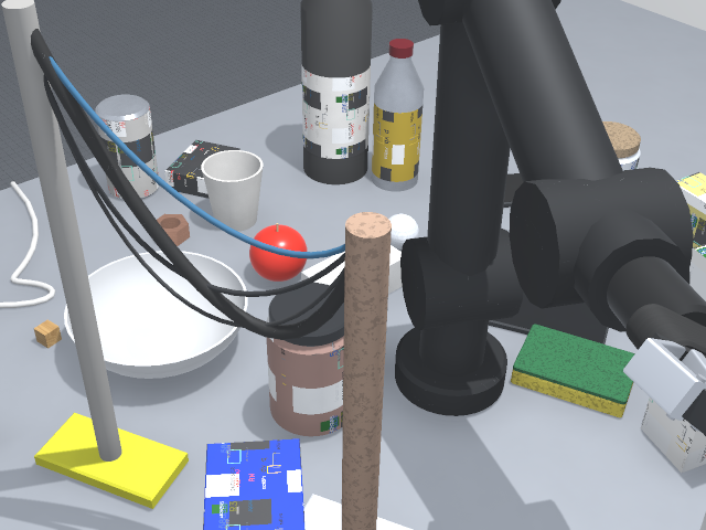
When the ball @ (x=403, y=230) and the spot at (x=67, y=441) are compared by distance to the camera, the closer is the spot at (x=67, y=441).
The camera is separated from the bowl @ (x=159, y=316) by 40.2 in.
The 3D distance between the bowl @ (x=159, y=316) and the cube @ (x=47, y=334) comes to 4.6 in.
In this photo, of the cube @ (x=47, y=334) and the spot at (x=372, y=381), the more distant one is the cube @ (x=47, y=334).
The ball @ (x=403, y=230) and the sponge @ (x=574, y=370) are 10.9 in apart.
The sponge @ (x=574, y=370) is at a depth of 36.7 in.
